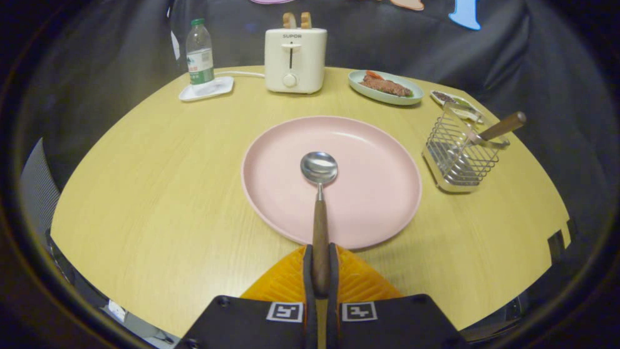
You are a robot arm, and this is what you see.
depth reading for the spoon at [320, 197]: 21 cm.
camera-to-cutlery holder at [458, 153] distance: 20 cm.
depth of the pink plate at [382, 210]: 21 cm.
distance camera to the table at [156, 197]: 22 cm.
pixel [364, 96] camera depth: 44 cm.
depth at pixel [479, 269]: 15 cm.
